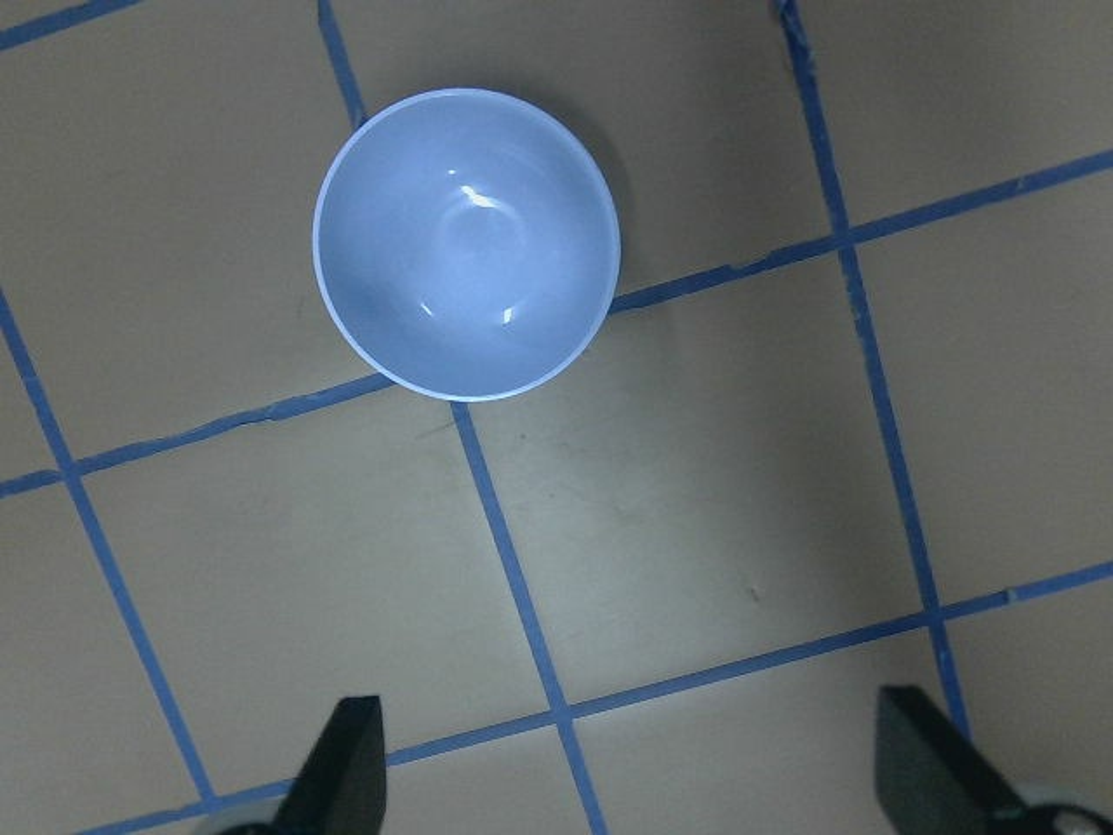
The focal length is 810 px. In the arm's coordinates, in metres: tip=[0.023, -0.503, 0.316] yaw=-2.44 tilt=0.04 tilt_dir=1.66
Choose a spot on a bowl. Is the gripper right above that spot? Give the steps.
Bowl: at (465, 221)
Spot straight below the gripper: (596, 439)
Error right in the image ~ -0.071 m
Error up in the image ~ 0.128 m
Image right, in the arm's axes = (cos(yaw), sin(yaw)) = (cos(-2.44), sin(-2.44)) = (-0.764, -0.645)
Image up, in the arm's axes = (-sin(yaw), cos(yaw)) = (0.645, -0.764)
Move = error right * image right + error up * image up = -0.071 * (-0.764, -0.645) + 0.128 * (0.645, -0.764) = (0.137, -0.052) m
Goal = tip + move = (0.023, -0.503) + (0.137, -0.052) = (0.160, -0.555) m
Distance to move = sqrt(0.137**2 + (-0.052)**2) = 0.147 m
Lined up (within 0.02 m)? 0.147 >= 0.02, so no
